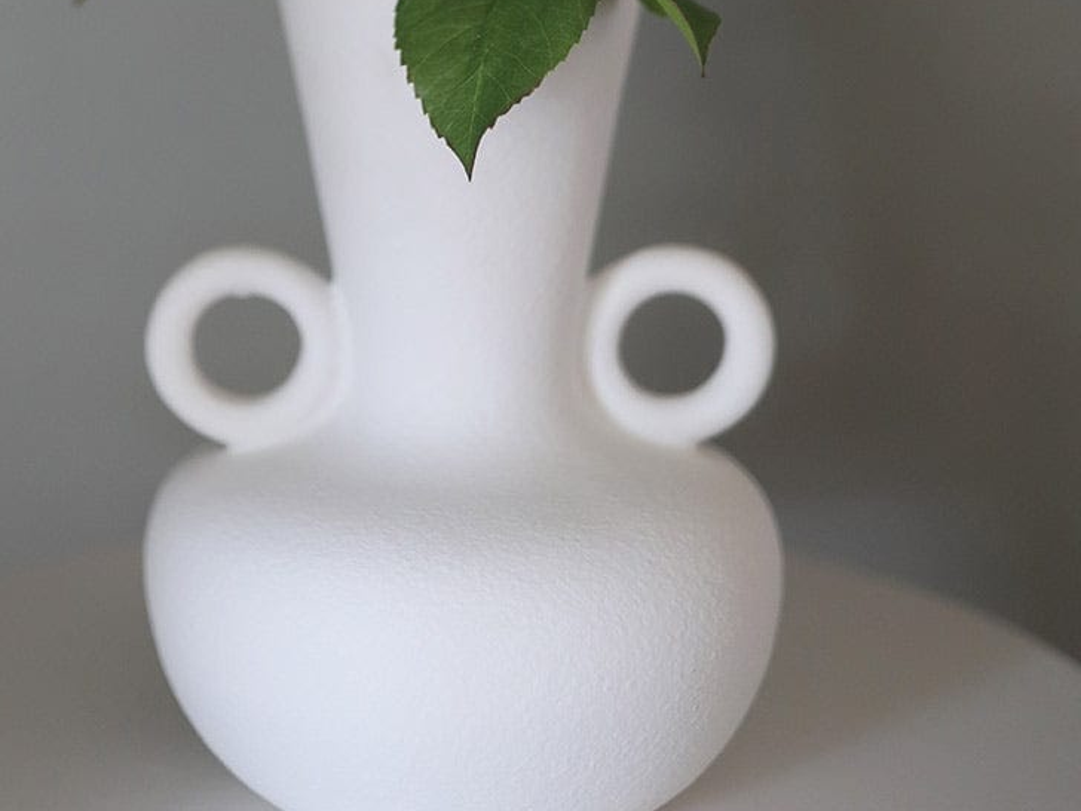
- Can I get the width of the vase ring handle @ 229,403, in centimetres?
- A grasp on the vase ring handle @ 229,403 requires a jaw opening of about 4.8 cm.
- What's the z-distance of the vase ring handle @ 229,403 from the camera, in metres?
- The vase ring handle @ 229,403 is at a depth of 0.725 m.
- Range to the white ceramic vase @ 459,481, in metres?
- The white ceramic vase @ 459,481 sits 0.683 m from the camera.
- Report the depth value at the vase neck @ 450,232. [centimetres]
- Relative to the camera, the vase neck @ 450,232 sits at a depth of 69.3 cm.
